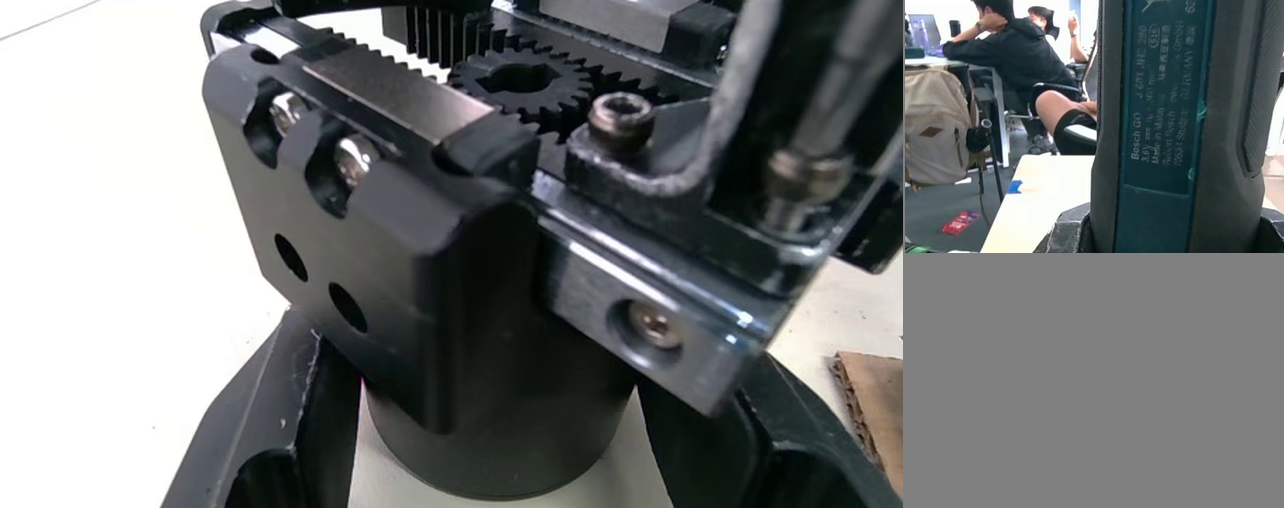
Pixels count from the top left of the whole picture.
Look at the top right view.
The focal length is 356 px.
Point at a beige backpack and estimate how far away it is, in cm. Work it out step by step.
Pixel: (919, 127)
Edge pixels: (919, 70), (928, 185)
Size in the image = sqrt((928 - 919)**2 + (185 - 70)**2) = 115 px
Physical size ~ 39.9 cm
Distance = focal length * physical size / size in the image = 356 * 39.9 / 115 = 123.5 cm
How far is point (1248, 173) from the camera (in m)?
0.07
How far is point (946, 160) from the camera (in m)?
1.22
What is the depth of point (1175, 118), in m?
0.06
